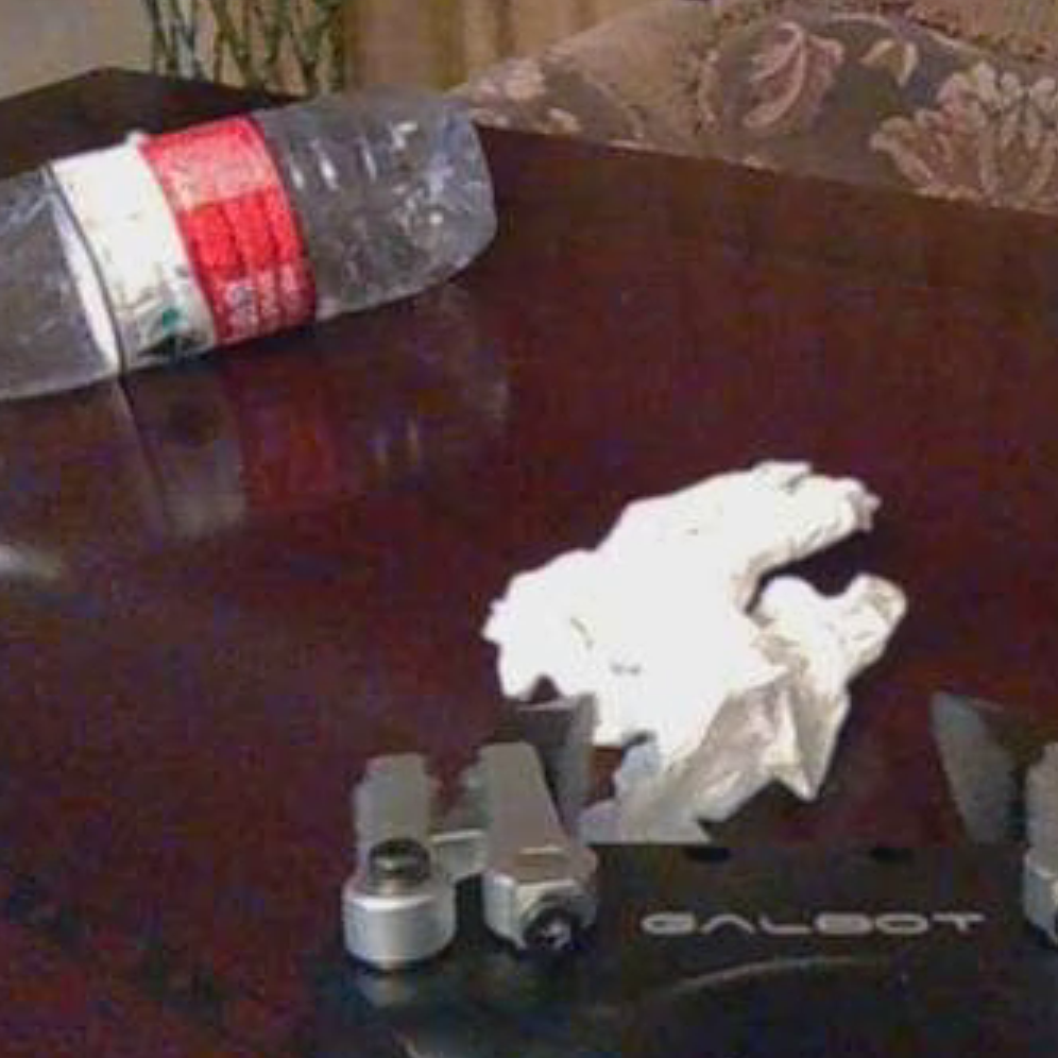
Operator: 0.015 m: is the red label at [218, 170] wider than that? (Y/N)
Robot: Y.
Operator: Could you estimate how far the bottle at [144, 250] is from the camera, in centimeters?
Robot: 33.1 cm.
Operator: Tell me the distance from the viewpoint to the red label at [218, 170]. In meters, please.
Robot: 0.339 m.
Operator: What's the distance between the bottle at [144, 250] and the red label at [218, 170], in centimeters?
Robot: 3.0 cm.
